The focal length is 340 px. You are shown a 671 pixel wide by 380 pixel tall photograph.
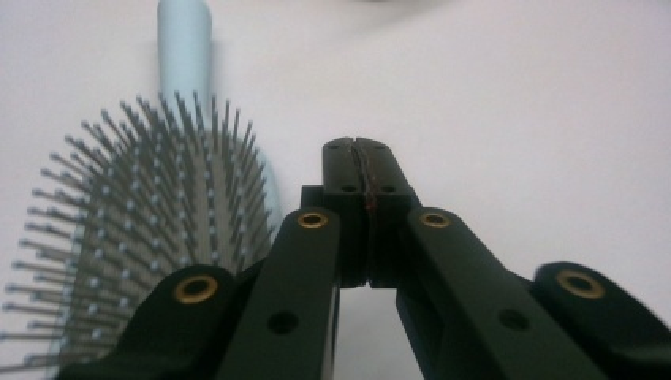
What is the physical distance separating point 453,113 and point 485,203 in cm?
6.0

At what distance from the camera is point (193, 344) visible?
48mm

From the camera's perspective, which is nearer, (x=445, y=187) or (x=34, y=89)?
(x=445, y=187)

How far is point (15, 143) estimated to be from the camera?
0.164 meters

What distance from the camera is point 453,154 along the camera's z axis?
169 mm

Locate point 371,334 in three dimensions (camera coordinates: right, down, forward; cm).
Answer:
(1.2, 5.0, 12.0)

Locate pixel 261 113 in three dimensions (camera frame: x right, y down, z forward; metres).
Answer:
(-0.040, -0.042, 0.183)

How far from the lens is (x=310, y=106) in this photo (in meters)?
0.187

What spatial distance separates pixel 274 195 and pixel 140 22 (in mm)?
181

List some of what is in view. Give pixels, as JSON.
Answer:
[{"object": "hairbrush", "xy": [151, 214]}]

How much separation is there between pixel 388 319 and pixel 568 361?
0.272ft

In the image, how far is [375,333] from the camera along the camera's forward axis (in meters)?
0.120

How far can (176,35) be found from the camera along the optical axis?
0.184 metres

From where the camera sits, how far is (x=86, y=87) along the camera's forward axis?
19.1cm

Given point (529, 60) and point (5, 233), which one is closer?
point (5, 233)

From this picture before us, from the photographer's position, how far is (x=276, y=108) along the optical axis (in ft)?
0.608

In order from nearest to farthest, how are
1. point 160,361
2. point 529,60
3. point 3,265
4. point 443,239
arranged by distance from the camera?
point 160,361 < point 443,239 < point 3,265 < point 529,60

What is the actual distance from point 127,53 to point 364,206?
20.8 cm
